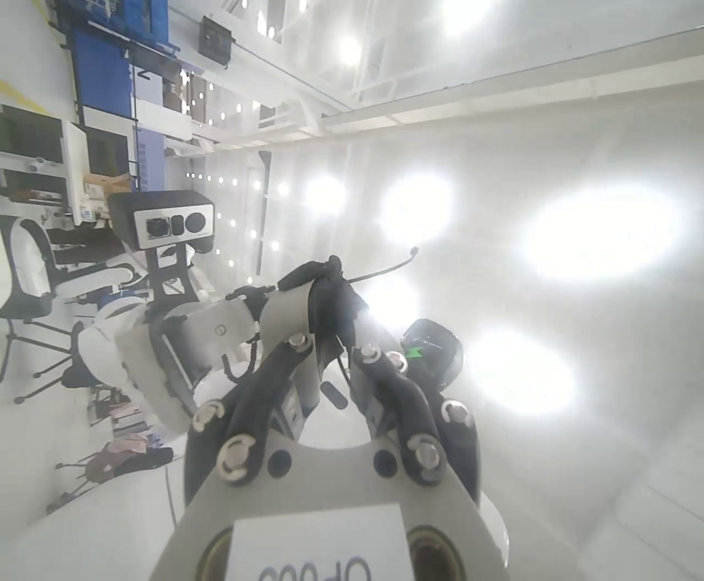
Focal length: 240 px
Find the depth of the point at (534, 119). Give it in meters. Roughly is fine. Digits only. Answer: 2.8
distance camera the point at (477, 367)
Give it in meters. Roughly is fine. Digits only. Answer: 3.5
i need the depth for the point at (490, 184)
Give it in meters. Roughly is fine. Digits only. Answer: 3.2
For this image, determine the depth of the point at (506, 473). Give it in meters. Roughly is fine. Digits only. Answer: 3.3
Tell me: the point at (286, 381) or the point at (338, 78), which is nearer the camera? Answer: point at (286, 381)
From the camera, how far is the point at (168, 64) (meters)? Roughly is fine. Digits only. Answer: 4.3
